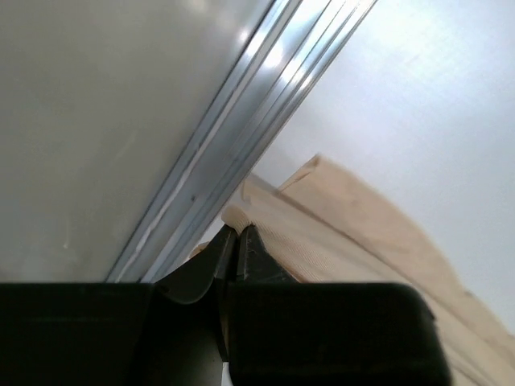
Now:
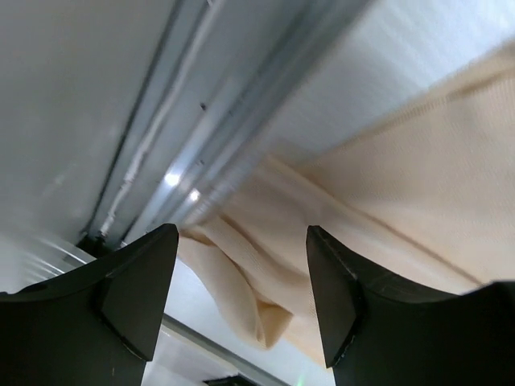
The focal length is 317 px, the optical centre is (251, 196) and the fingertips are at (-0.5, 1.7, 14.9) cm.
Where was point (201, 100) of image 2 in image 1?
[193, 193]
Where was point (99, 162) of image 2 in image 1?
[118, 242]
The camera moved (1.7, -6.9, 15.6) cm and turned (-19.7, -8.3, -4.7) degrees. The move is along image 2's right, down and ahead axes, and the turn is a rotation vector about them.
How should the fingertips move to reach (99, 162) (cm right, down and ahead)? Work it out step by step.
Same point in image 1: (118, 242)
Lens distortion: small
Corrected for the turn = (118, 242) rotated by (19.7, 8.3, 4.7) degrees = (169, 123)
Disparity in x = 169 − 99 = 70 px
Pixels from centre = 169 − 251 = -82 px
Depth = (focal length × move right − pixels from centre × move ahead) ÷ disparity = (317 × 1.7 − (-82) × 15.6) ÷ 70 = (538.9 − (-1279.2)) ÷ 70 = 1818.1 ÷ 70 = 26.0 cm
Right of the camera = (x − centre x) × depth ÷ focal length = (99 − 251) × 26.0 ÷ 317 = -12.5 cm
Down from the camera = (y − centre y) × depth ÷ focal length = (162 − 196) × 26.0 ÷ 317 = -2.8 cm
Offset = (right, down, depth) − fingertips = (-12.5, -2.8, 26.0) − (-0.5, 1.7, 14.9) = (-12.0, -4.5, 11.1) cm
Would the fingertips close on that exact spot? no
